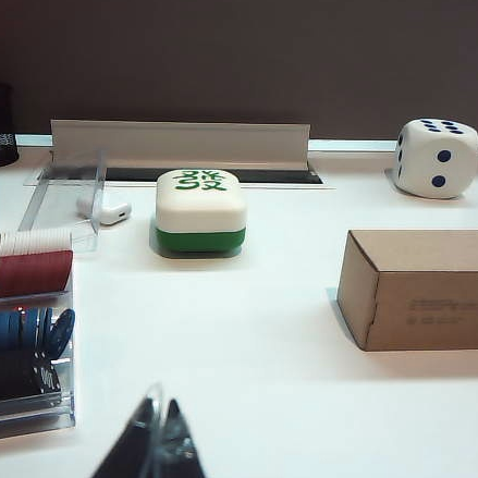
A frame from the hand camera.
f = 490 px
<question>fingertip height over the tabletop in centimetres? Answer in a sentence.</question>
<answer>The tips are 16.6 centimetres up.</answer>
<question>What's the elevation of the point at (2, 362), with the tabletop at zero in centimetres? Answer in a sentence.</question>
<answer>It's 3.8 centimetres up.</answer>
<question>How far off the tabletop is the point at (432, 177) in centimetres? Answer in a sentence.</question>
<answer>Its height is 2.7 centimetres.</answer>
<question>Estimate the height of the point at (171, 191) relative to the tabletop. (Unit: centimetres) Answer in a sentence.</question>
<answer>Its height is 5.9 centimetres.</answer>
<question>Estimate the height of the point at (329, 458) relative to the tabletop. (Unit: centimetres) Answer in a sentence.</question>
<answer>Its height is 0.0 centimetres.</answer>
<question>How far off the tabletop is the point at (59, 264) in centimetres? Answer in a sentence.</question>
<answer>It's 3.6 centimetres up.</answer>
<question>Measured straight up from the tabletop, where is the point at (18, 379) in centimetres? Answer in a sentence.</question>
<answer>Its height is 3.4 centimetres.</answer>
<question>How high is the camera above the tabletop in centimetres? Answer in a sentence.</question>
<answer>It's 24.3 centimetres up.</answer>
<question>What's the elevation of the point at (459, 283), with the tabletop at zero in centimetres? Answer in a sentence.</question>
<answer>Its height is 5.6 centimetres.</answer>
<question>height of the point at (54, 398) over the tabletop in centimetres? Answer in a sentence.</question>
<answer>Its height is 2.3 centimetres.</answer>
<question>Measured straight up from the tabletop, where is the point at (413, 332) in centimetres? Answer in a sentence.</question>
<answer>It's 1.6 centimetres up.</answer>
